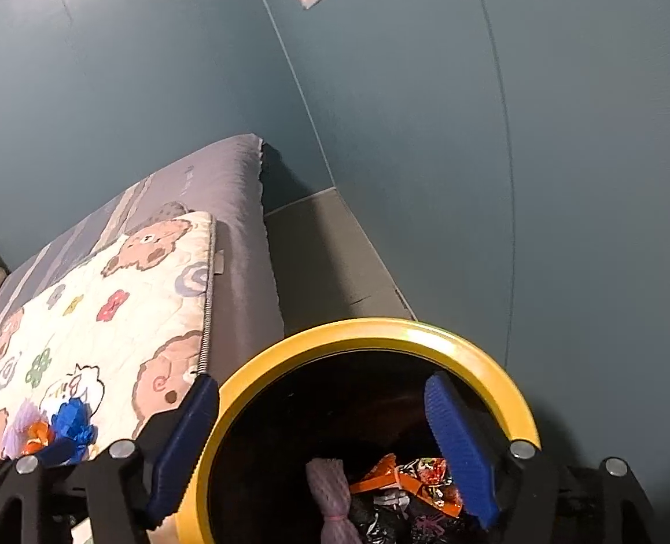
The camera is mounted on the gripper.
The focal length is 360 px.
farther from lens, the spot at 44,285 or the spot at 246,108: The spot at 246,108
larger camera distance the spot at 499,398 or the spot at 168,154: The spot at 168,154
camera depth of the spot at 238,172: 1101 millimetres
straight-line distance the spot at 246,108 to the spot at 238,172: 615 millimetres
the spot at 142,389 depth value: 366 millimetres
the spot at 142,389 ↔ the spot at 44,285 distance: 1071 millimetres
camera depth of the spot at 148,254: 630 millimetres
